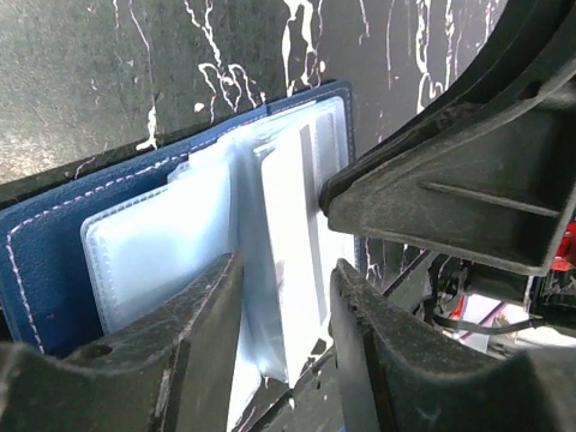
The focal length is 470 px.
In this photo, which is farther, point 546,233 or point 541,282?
point 541,282

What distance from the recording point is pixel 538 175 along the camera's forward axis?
0.542 ft

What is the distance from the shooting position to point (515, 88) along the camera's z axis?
0.156 m

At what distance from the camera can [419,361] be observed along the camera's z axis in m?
0.072

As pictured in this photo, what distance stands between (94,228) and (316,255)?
0.330 ft

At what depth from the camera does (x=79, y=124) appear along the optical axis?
0.365ft

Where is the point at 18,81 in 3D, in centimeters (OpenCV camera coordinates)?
(-5.7, -2.8, 9.8)

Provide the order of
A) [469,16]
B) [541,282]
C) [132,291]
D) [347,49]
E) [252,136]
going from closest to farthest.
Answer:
[132,291]
[252,136]
[347,49]
[469,16]
[541,282]

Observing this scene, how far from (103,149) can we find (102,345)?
0.185ft

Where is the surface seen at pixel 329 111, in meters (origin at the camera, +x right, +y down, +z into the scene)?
(0.017, -0.043, 0.192)

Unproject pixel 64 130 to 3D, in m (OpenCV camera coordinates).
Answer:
(-0.052, -0.020, 0.109)

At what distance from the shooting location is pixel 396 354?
0.075 metres

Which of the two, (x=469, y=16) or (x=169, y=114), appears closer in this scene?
(x=169, y=114)

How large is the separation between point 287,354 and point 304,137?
79 millimetres

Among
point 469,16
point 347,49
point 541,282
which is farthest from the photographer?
point 541,282

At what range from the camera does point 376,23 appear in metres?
0.225

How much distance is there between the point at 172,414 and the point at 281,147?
4.08 inches

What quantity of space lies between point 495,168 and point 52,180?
0.140 meters

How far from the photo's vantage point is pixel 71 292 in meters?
0.115

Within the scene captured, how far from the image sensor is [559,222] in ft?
0.521

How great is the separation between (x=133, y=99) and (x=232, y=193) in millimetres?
42

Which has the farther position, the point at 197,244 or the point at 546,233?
the point at 546,233

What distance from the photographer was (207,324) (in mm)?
96
